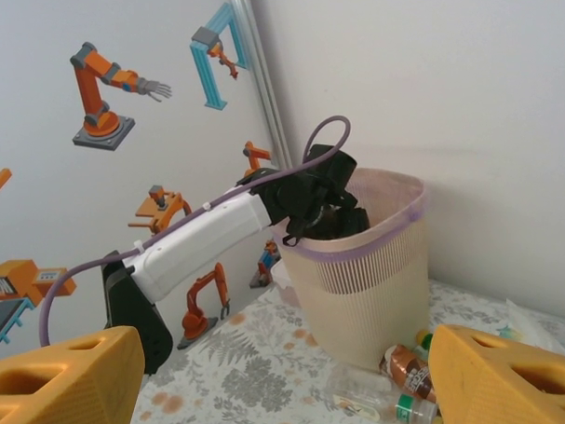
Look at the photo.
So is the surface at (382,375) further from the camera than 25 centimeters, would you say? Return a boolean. True
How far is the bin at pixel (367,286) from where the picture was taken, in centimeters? About 56.3 centimeters
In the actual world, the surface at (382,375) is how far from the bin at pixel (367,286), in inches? About 6.7 inches
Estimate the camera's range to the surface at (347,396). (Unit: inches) About 23.9 inches
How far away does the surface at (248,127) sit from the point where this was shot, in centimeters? About 95.3 centimeters
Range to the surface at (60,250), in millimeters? About 707 millimeters
